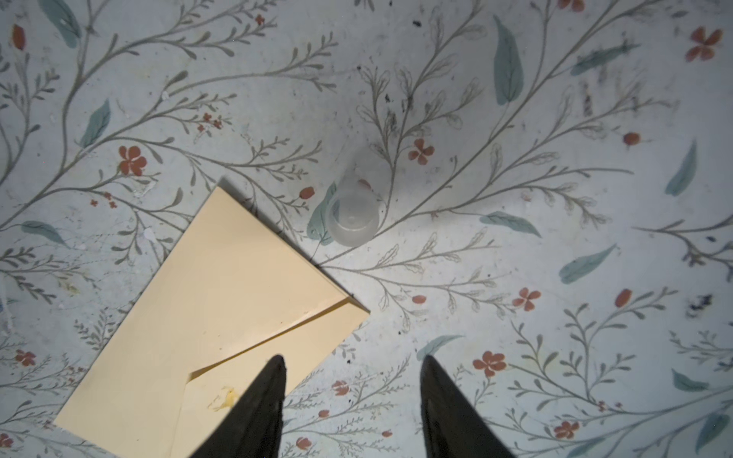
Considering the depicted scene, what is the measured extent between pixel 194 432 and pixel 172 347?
0.242ft

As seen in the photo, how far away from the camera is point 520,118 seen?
124 mm

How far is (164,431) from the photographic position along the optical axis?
0.188 metres

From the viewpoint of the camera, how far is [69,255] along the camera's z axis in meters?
0.154

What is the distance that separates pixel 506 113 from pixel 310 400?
202mm

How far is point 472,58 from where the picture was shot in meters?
0.118

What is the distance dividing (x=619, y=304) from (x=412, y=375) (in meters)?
0.127

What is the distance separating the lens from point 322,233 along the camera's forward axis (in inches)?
5.67

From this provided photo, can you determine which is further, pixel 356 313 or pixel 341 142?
pixel 356 313

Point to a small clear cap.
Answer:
[353,216]

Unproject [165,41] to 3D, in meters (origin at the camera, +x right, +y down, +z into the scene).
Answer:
(-0.089, -0.081, 0.121)

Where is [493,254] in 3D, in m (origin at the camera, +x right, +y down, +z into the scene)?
(0.079, 0.016, 0.143)

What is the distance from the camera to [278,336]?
16.0cm

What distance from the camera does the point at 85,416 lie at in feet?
0.616

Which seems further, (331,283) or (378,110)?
(331,283)

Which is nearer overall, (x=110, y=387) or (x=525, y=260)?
(x=525, y=260)

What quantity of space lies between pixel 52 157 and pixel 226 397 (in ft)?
0.552

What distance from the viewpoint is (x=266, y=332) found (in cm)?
15.9
